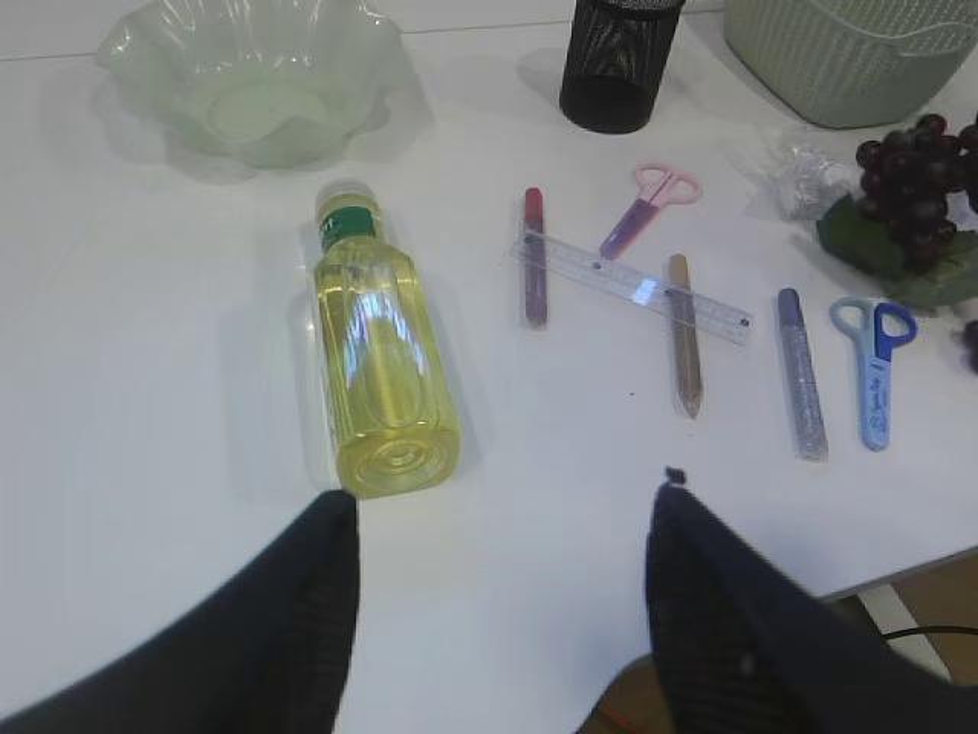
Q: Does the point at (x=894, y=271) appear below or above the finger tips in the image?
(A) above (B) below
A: (A)
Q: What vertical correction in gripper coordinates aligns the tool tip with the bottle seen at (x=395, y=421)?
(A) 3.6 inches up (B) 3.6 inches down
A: (B)
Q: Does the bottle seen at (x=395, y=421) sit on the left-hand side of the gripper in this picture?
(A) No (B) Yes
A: (B)
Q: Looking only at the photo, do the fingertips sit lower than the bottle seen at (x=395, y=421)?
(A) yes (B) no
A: (A)
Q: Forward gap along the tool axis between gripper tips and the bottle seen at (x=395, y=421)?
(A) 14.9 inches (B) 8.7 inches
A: (B)
